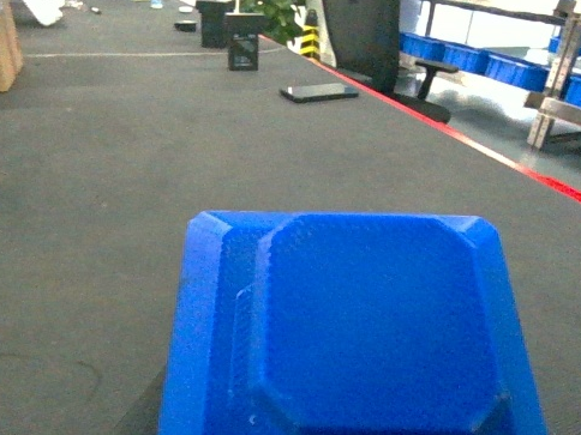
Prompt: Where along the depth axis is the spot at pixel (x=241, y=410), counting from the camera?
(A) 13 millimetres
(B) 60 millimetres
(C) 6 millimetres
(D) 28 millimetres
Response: (B) 60 millimetres

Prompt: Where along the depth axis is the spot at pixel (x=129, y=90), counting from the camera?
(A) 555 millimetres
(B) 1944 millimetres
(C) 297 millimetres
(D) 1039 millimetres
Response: (D) 1039 millimetres

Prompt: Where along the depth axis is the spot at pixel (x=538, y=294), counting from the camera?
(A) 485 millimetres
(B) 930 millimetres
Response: (A) 485 millimetres

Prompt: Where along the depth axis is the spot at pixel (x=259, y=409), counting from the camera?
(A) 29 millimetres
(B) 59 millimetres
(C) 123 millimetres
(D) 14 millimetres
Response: (B) 59 millimetres

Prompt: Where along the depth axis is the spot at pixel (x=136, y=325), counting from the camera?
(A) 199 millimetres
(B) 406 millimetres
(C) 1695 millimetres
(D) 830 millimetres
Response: (B) 406 millimetres

